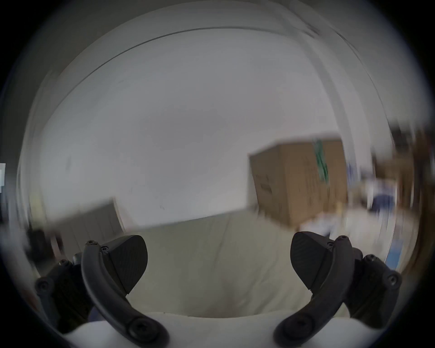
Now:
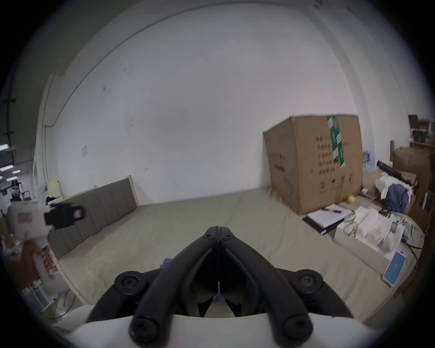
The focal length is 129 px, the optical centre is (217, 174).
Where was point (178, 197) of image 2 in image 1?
[165, 220]
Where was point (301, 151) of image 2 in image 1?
[289, 172]
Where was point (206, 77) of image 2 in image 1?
[194, 99]
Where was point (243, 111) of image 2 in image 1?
[229, 133]
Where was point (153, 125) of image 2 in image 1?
[139, 145]
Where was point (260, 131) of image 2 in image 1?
[246, 152]
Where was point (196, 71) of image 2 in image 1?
[184, 92]
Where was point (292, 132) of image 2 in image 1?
[279, 154]
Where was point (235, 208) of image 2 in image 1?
[225, 230]
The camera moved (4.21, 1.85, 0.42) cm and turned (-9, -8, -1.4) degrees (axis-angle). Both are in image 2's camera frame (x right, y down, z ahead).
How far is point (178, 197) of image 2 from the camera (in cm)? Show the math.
Same point in image 1: (165, 220)
Lens distortion: too large to triangulate
Estimated depth ≈ 127.8 cm
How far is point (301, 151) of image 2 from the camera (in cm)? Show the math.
Same point in image 1: (289, 172)
Lens distortion: too large to triangulate
Estimated depth ≈ 50.7 cm
